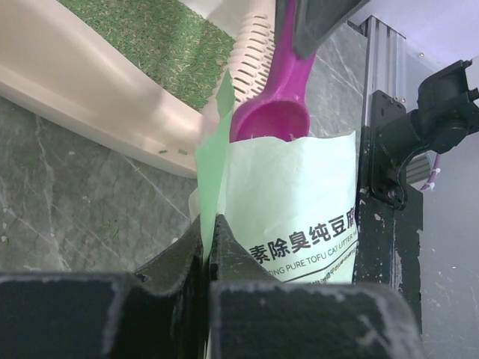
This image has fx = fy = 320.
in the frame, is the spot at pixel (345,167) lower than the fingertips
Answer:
No.
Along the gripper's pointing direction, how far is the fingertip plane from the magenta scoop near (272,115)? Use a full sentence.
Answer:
The remaining forward travel before the fingers are even with the magenta scoop near (272,115) is 9.5 cm.
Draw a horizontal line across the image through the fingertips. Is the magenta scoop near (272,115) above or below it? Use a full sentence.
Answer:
The magenta scoop near (272,115) appears above the fingertips in the image.
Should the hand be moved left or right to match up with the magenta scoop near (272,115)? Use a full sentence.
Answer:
Relative to the end effector, the magenta scoop near (272,115) falls on the right.
